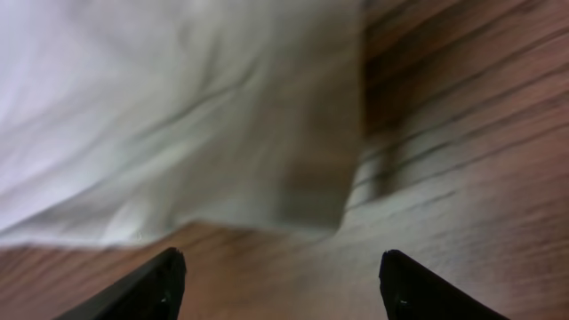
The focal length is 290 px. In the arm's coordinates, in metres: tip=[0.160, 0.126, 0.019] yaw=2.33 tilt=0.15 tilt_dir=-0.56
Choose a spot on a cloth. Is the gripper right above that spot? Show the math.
Cloth: at (180, 103)
Spot straight below the gripper: (292, 208)
Offset right in the picture ≈ -0.043 m
Offset up in the picture ≈ 0.043 m
Picture right, in the arm's axes = (cos(yaw), sin(yaw)) = (cos(2.33), sin(2.33)) = (-0.688, 0.725)
Picture up, in the arm's axes = (-sin(yaw), cos(yaw)) = (-0.725, -0.688)
Move = offset right × picture right + offset up × picture up = -0.043 × (-0.688, 0.725) + 0.043 × (-0.725, -0.688) = (-0.002, -0.061) m
Target = tip + move = (0.160, 0.126) + (-0.002, -0.061) = (0.158, 0.065) m
Length of the move = √((-0.002)² + (-0.061)²) = 0.061 m
Lined up (within 0.02 m)? 0.061 ≥ 0.02, so no
